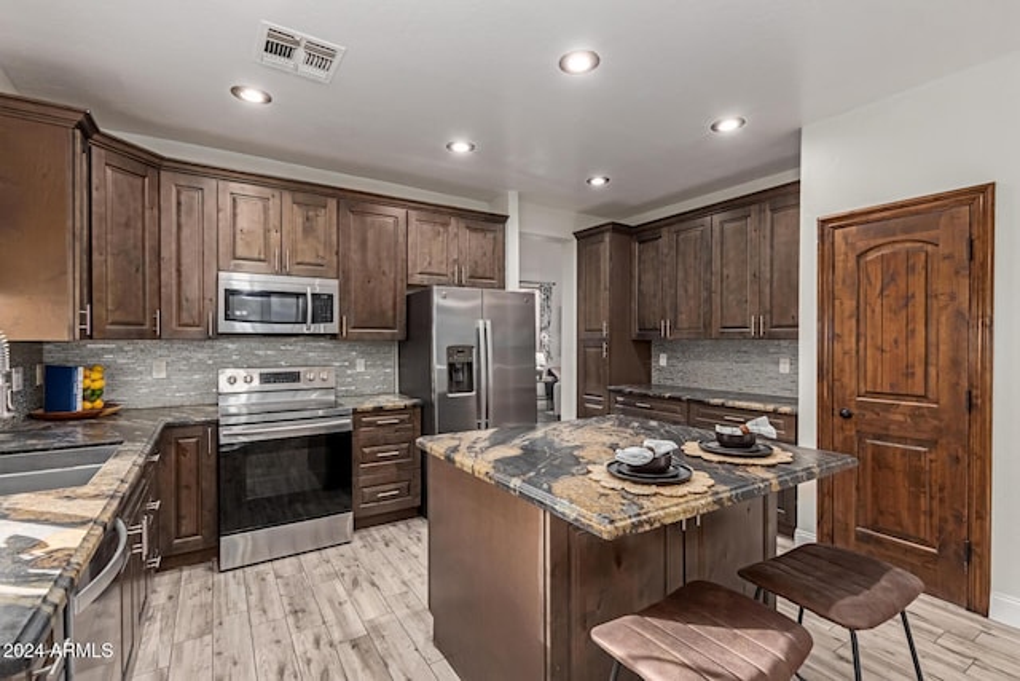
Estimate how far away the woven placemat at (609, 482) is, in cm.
144.3
